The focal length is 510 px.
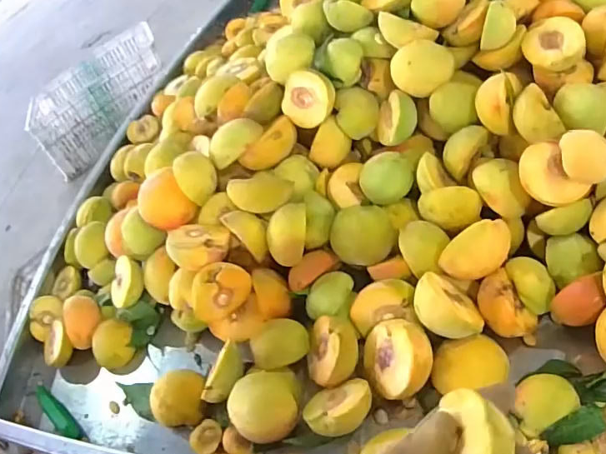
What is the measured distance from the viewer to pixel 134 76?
168.0 cm

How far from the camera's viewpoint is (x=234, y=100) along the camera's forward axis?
58.9 centimetres

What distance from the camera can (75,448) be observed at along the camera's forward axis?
47.2 cm

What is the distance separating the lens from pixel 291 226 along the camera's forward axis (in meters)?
0.495

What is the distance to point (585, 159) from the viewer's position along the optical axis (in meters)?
0.397

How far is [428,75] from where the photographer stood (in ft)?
1.649

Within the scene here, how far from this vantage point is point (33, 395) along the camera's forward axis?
0.608m

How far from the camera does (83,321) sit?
596 mm
